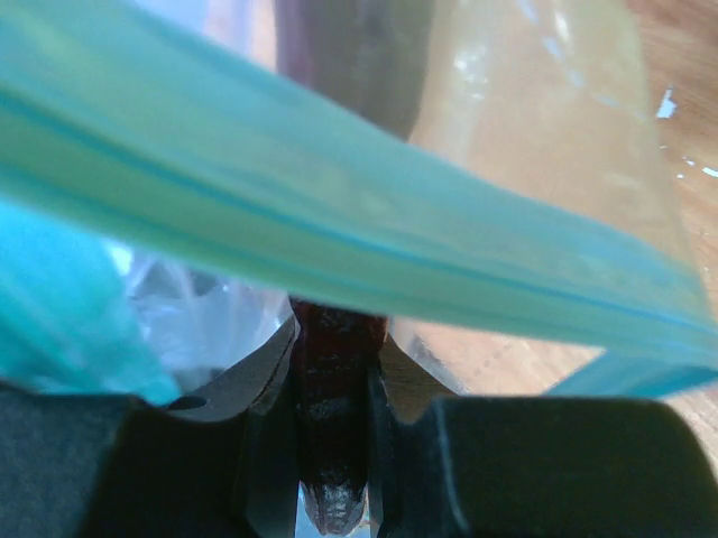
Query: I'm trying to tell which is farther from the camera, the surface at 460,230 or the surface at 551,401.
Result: the surface at 460,230
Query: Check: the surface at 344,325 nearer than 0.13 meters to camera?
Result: yes
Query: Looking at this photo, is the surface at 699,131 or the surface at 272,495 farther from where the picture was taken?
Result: the surface at 699,131
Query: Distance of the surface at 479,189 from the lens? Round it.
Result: 0.21 meters
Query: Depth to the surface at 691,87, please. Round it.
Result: 0.22 meters
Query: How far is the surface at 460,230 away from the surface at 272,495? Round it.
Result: 0.17 meters
